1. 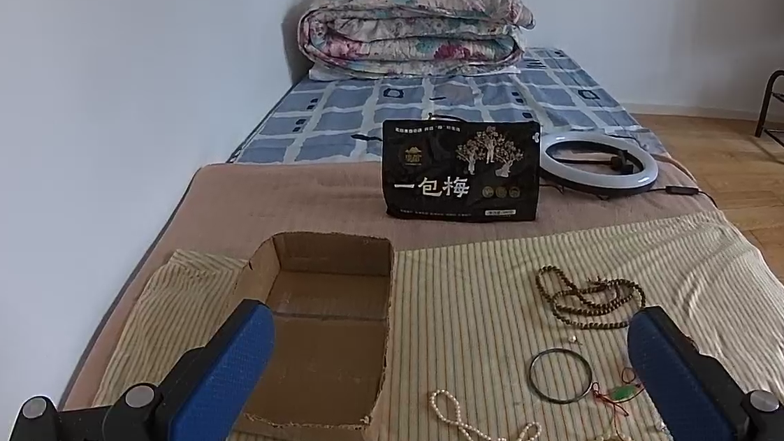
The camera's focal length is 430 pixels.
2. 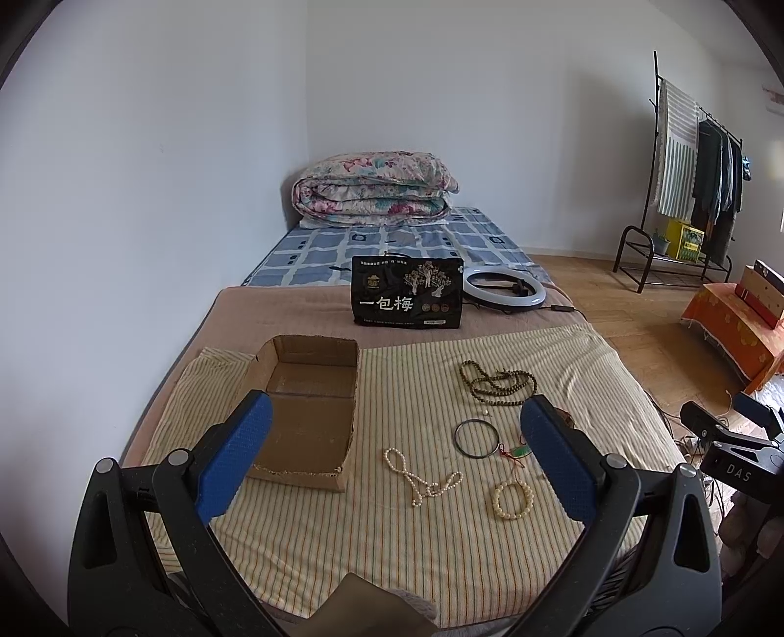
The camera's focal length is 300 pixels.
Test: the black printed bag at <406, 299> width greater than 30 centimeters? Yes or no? no
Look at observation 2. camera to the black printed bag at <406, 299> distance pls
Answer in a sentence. The estimated depth of the black printed bag at <406, 299> from the camera is 63.6 centimeters.
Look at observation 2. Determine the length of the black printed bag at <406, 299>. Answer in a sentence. The span of the black printed bag at <406, 299> along its longest direction is 23.6 centimeters.
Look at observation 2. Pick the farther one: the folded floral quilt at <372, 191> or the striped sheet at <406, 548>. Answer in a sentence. Of the folded floral quilt at <372, 191> and the striped sheet at <406, 548>, the more distant from the viewpoint is the folded floral quilt.
